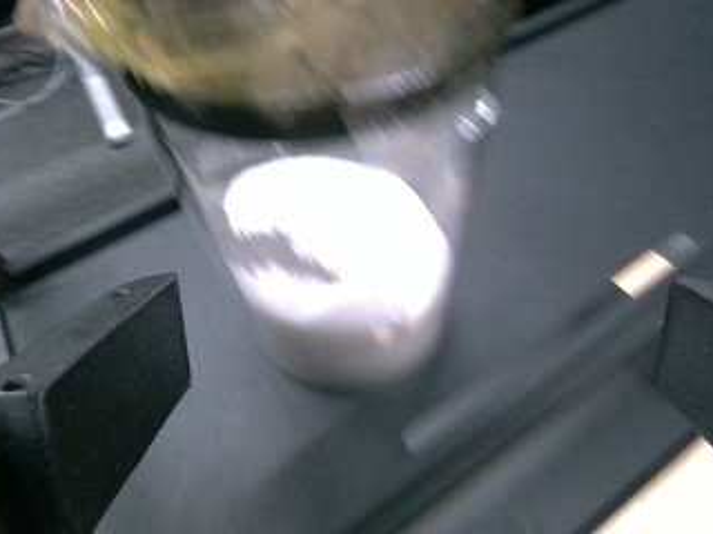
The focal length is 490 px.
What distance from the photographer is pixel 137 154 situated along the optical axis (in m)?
1.49

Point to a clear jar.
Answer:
(333, 223)

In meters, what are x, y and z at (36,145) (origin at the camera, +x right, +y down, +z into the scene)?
(-0.995, -0.379, 1.536)

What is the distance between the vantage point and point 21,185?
4.733ft

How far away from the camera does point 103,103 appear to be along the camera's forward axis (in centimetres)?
158.4

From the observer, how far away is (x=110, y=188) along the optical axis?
1.42 meters

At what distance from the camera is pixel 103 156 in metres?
1.49

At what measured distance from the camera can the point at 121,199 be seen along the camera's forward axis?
1.39 m

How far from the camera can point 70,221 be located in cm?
135.6

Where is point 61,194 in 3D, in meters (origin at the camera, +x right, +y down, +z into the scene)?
(-0.847, -0.208, 1.415)

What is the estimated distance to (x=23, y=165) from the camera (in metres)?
1.49
